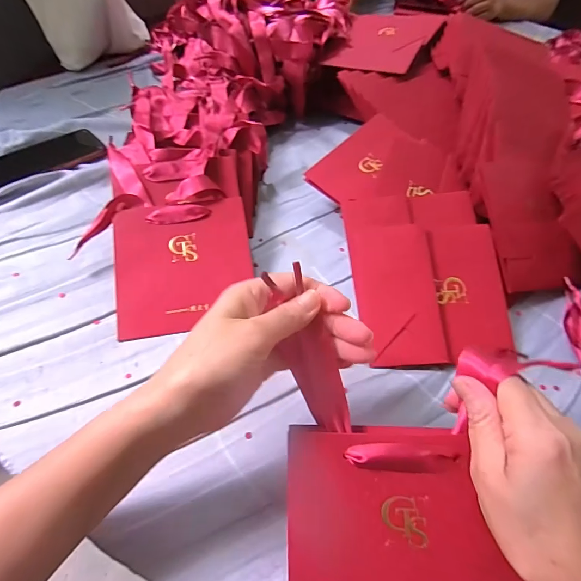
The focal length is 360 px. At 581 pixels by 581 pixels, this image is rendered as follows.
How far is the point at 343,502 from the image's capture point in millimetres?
224

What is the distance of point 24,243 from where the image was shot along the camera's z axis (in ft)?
1.286

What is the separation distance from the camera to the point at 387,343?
1.126 ft

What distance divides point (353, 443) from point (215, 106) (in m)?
0.427

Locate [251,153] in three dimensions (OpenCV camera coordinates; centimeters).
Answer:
(-5.0, -17.3, 44.5)

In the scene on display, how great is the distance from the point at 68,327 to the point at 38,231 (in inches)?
5.98

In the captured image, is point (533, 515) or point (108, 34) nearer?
point (533, 515)

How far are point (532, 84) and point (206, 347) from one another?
0.551 meters

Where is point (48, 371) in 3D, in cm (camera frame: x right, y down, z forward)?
(-21.9, 7.3, 30.8)

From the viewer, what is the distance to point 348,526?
0.733 ft

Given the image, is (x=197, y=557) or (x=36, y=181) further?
(x=36, y=181)

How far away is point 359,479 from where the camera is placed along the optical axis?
0.225 meters

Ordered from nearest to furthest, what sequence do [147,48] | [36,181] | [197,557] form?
1. [197,557]
2. [36,181]
3. [147,48]

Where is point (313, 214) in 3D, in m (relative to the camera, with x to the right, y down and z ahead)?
(0.029, -0.099, 0.464)

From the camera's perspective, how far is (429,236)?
0.372 meters

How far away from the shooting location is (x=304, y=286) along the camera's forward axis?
235 millimetres

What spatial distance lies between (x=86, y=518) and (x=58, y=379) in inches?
5.96

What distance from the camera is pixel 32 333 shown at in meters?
0.328

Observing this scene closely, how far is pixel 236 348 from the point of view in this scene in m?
0.192

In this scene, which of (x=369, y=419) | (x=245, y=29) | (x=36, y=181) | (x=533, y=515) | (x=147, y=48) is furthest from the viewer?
(x=147, y=48)

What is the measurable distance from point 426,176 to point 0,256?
1.622ft

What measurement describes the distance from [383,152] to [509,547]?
392 mm

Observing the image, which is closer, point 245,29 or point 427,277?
point 427,277
